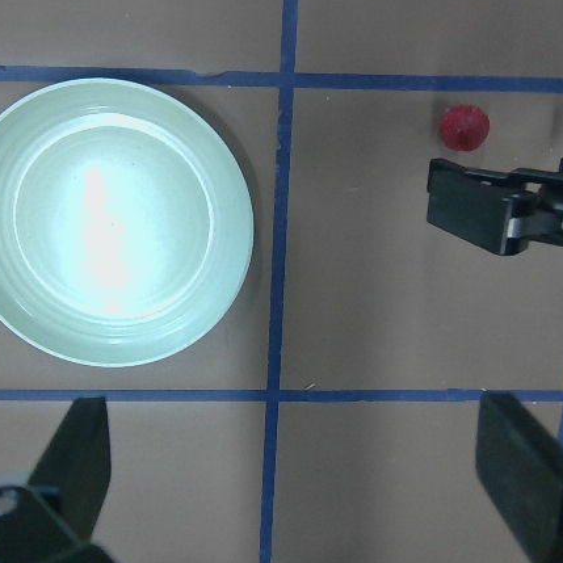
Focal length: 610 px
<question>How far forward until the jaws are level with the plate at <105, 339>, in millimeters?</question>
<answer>~269 millimeters</answer>
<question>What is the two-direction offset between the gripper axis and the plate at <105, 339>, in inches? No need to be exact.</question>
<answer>Left 5 inches / down 3 inches</answer>
